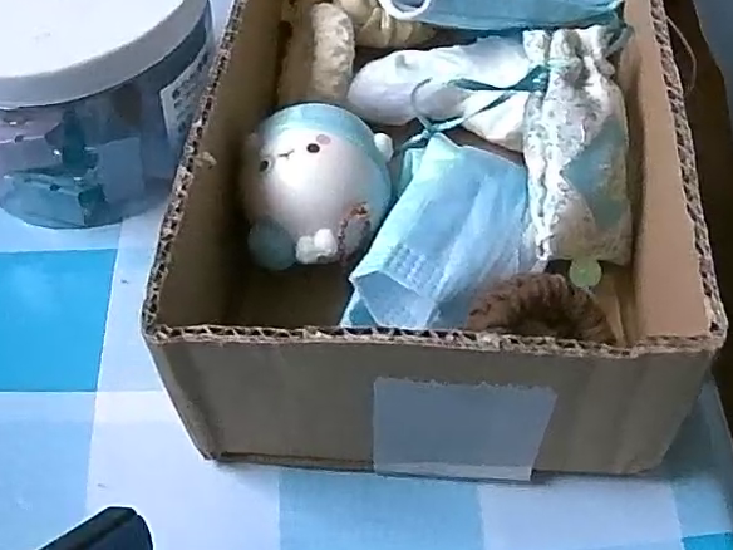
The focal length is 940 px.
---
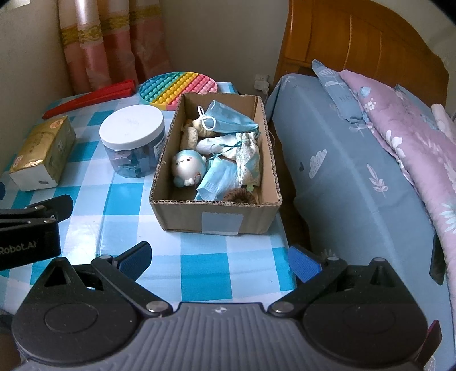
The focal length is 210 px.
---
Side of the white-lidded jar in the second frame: left.
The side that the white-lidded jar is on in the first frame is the left.
